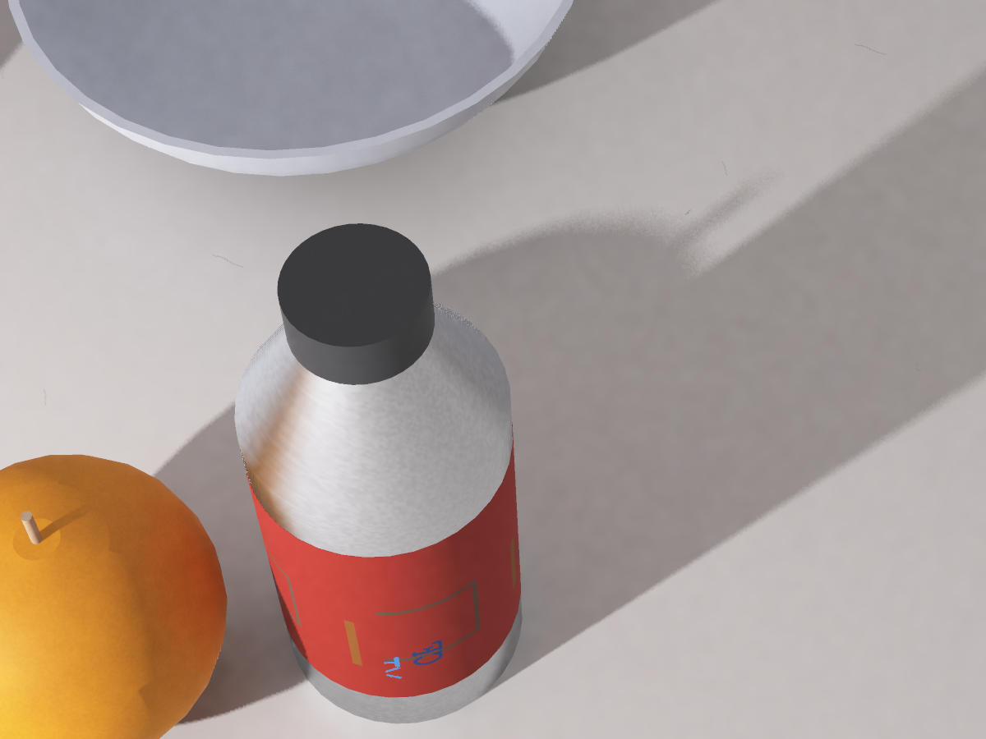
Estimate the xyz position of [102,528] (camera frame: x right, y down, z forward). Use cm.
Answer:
(-8.7, 3.5, 45.5)

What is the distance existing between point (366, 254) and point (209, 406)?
16.1 centimetres

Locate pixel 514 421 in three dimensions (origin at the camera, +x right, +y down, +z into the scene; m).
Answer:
(0.006, 0.014, 0.545)

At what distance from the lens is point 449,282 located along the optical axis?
1.876 ft

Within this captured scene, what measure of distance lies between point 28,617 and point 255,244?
0.550 feet

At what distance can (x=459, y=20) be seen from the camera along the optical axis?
622 millimetres

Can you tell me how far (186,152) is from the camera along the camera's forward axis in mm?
547

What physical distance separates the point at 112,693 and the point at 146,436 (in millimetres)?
111

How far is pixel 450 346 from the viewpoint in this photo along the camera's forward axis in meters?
0.417

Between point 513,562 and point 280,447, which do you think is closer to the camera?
point 280,447

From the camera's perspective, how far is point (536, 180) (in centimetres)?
59.1

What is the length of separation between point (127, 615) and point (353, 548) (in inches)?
2.30

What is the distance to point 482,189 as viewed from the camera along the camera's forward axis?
0.590 m

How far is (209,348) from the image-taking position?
22.13 inches

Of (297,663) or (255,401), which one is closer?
(255,401)

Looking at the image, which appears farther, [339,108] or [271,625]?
[339,108]

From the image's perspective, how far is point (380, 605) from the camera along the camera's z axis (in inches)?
17.56

